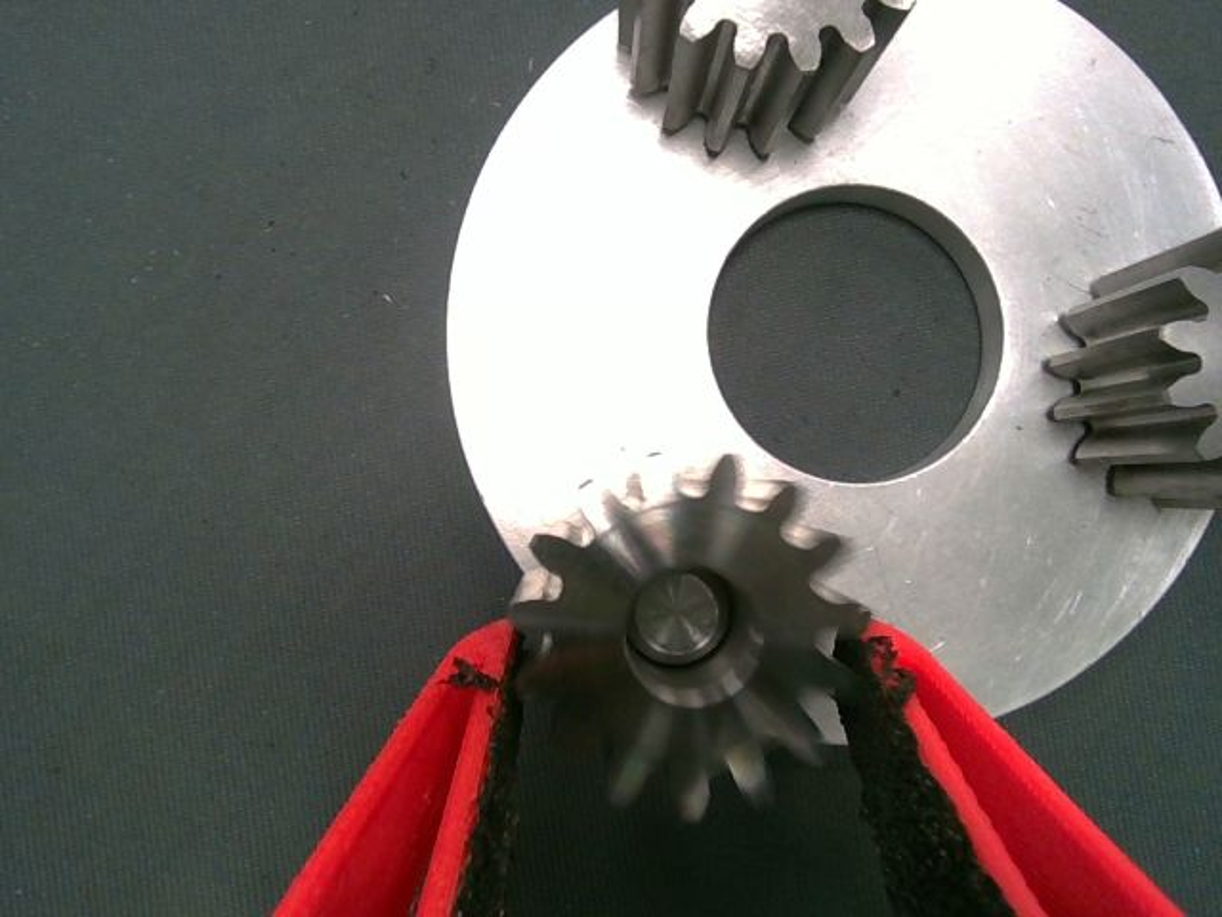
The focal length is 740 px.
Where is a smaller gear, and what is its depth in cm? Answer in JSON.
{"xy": [1142, 371], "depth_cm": 11.1}
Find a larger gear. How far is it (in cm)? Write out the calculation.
Position in the image: (684, 631)
Endpoints: (560, 719), (826, 565)
Span in pixels = sqrt((826 - 560)^2 + (719 - 565)^2) = 307 px
True span: about 3.4 cm
Distance from the camera = focal length * true span / span in pixels = 740 * 3.4 / 307 = 8.2 cm
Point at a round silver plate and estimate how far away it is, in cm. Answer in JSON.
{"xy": [1003, 128], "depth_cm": 12.9}
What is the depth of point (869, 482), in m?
0.132
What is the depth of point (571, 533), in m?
0.087
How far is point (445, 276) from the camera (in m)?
0.132
